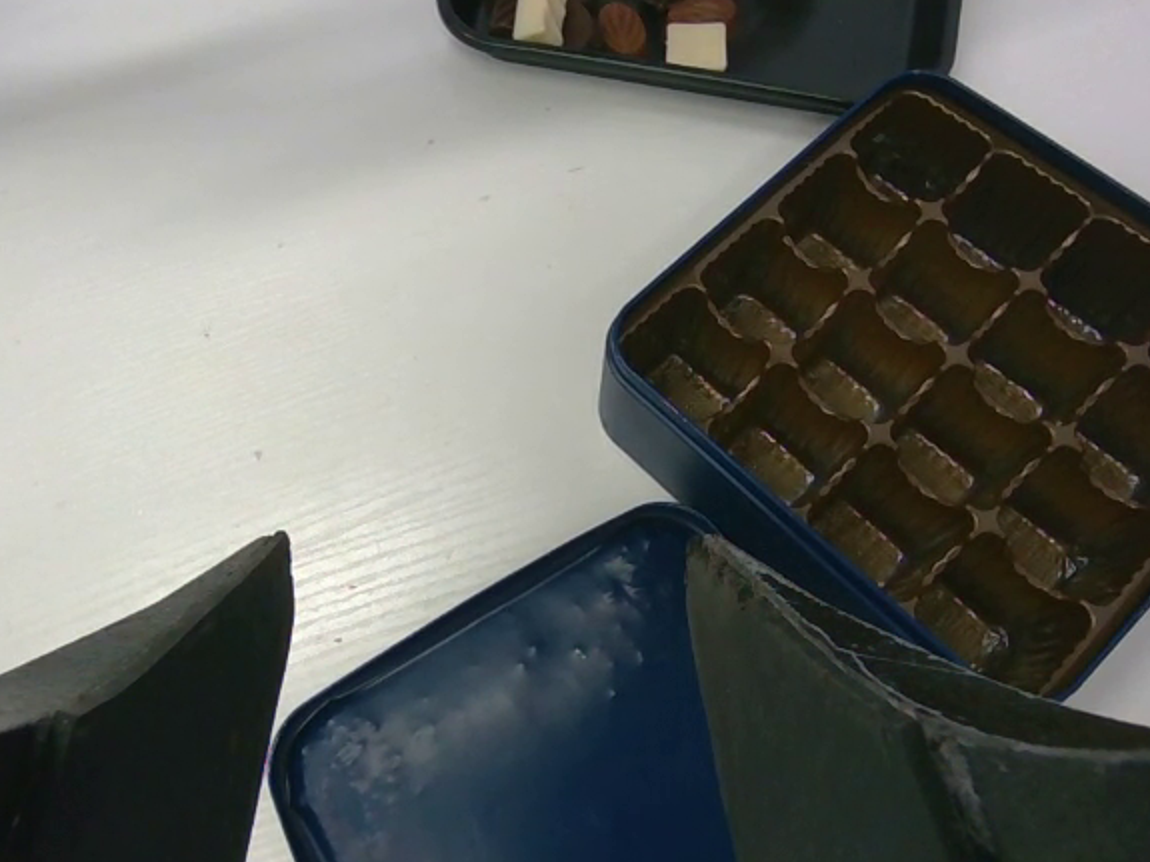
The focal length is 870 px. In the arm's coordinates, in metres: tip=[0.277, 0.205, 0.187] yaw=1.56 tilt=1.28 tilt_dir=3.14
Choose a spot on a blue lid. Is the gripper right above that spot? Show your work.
Blue lid: at (497, 777)
Where the gripper would land: (513, 687)
Gap right in the image ~ -0.007 m
Gap up in the image ~ -0.030 m
Image right, in the arm's axes = (cos(yaw), sin(yaw)) = (cos(1.56), sin(1.56)) = (0.011, 1.000)
Image up, in the arm's axes = (-sin(yaw), cos(yaw)) = (-1.000, 0.011)
Move = gap right * image right + gap up * image up = -0.007 * (0.011, 1.000) + (-0.030) * (-1.000, 0.011) = (0.030, -0.007) m
New position = tip + move = (0.277, 0.205) + (0.030, -0.007) = (0.307, 0.198) m
Distance to move = sqrt(0.030**2 + (-0.007)**2) = 0.031 m
Lined up (within 0.02 m)? 0.031 >= 0.02, so no
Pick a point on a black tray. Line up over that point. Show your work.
Black tray: at (839, 31)
Where the gripper would land: (513, 687)
Gap right in the image ~ 0.162 m
Gap up in the image ~ 0.307 m
Image right, in the arm's axes = (cos(yaw), sin(yaw)) = (cos(1.56), sin(1.56)) = (0.011, 1.000)
Image up, in the arm's axes = (-sin(yaw), cos(yaw)) = (-1.000, 0.011)
Move = gap right * image right + gap up * image up = 0.162 * (0.011, 1.000) + 0.307 * (-1.000, 0.011) = (-0.305, 0.165) m
New position = tip + move = (0.277, 0.205) + (-0.305, 0.165) = (-0.028, 0.370) m
Distance to move = sqrt((-0.305)**2 + 0.165**2) = 0.347 m
Lined up already (within 0.02 m)? 0.347 >= 0.02, so no
